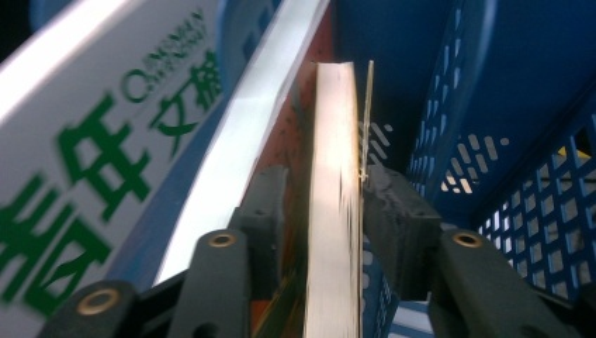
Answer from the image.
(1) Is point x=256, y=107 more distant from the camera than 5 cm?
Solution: yep
